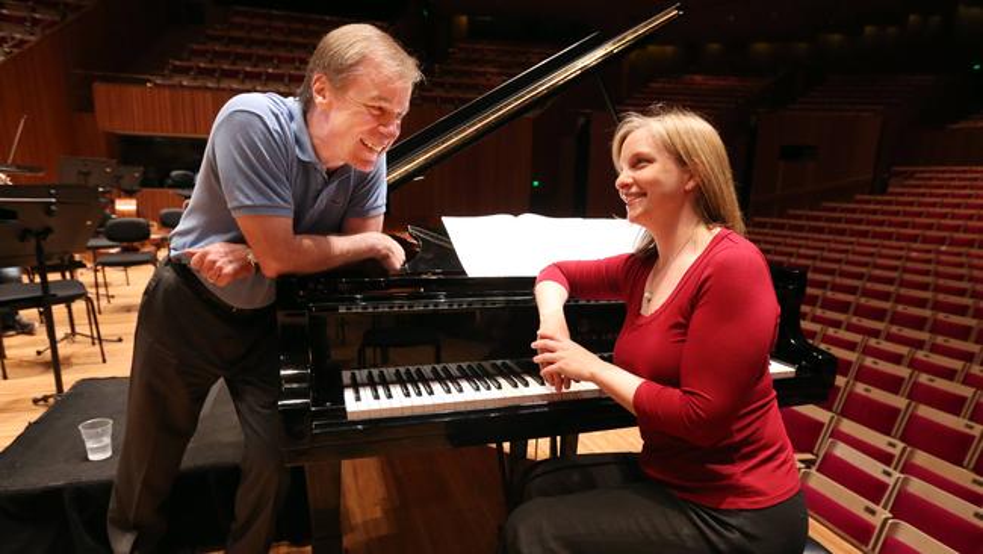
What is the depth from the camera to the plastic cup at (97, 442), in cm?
198.7
